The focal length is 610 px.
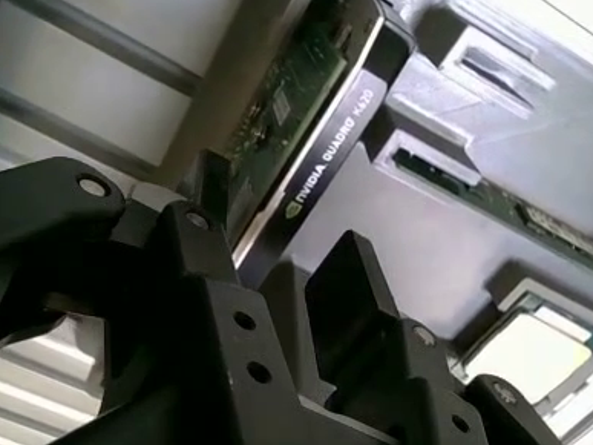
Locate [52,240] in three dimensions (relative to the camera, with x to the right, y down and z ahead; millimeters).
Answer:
(-38, 3, 92)

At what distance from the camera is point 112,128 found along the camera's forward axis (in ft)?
0.723

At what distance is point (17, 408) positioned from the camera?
29.1cm

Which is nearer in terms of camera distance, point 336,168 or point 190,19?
point 336,168

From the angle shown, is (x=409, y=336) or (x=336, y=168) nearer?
(x=409, y=336)

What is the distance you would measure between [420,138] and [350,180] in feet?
0.118

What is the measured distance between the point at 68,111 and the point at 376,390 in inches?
6.24

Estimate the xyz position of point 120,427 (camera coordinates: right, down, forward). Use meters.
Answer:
(-0.021, 0.024, 0.069)

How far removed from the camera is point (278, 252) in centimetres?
15.8

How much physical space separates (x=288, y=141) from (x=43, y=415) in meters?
0.228

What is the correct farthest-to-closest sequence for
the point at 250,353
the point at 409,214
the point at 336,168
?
the point at 409,214
the point at 336,168
the point at 250,353

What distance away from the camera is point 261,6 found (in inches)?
7.83

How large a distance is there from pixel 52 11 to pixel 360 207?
130 millimetres

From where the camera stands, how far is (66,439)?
2.55 inches

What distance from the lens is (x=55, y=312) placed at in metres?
0.106

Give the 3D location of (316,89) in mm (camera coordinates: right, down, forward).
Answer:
(4, -31, 143)

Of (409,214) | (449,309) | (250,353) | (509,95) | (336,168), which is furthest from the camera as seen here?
(449,309)

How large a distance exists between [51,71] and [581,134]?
0.625ft

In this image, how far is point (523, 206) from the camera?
0.756 feet

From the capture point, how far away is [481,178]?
0.229m

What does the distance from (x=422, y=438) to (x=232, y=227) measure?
86 mm

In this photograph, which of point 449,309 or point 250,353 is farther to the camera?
point 449,309

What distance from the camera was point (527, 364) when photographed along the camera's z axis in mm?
260
